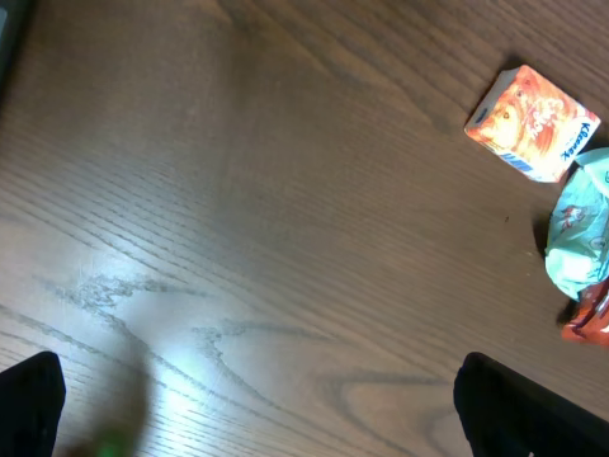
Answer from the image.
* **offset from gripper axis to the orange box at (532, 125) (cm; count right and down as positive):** [18.8, -1.3]
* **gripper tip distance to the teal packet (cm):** 33.7
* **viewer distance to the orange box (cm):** 27.9
